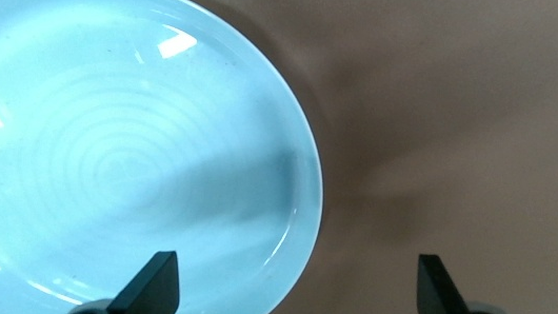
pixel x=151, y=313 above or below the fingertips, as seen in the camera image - Below.
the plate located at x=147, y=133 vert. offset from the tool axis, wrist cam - Up 4.8 cm.
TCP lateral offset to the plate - Left 7.4 cm.
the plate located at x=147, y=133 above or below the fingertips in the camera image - Above.
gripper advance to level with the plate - 3.3 cm.
